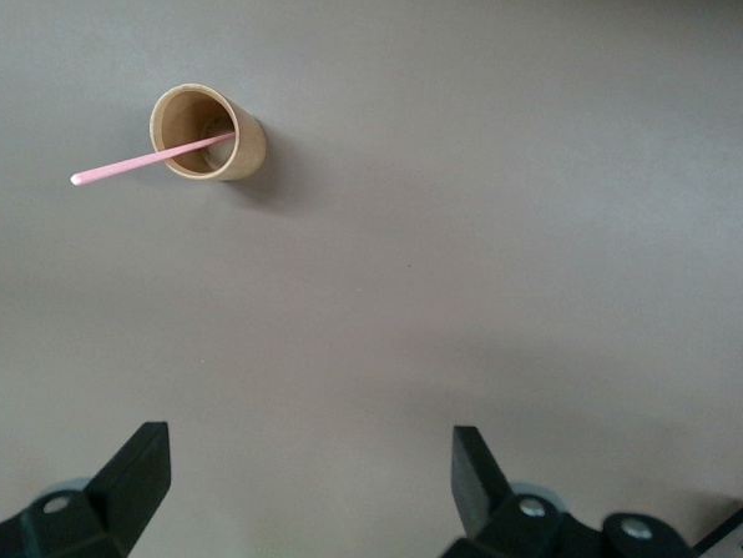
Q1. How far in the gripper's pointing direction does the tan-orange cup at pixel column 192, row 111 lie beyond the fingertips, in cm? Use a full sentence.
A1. The fingertips would draw level with the tan-orange cup at pixel column 192, row 111 after a forward move of 34.2cm.

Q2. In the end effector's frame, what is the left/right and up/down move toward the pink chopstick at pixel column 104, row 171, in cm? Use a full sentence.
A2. The in-plane displacement from the gripper axis to the pink chopstick at pixel column 104, row 171 amounts to 17.6cm to the left and 10.4cm up.

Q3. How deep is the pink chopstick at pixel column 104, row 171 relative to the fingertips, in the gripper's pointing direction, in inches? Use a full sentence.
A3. In the gripper's forward direction, the gap from the tips to the pink chopstick at pixel column 104, row 171 measures 8.8in.

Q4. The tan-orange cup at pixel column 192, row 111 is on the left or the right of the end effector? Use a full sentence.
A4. Relative to the gripper, the tan-orange cup at pixel column 192, row 111 is on the left.

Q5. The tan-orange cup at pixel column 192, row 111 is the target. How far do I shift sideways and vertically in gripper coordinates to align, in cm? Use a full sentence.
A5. The in-plane displacement from the gripper axis to the tan-orange cup at pixel column 192, row 111 amounts to 14.1cm to the left and 17.0cm up.

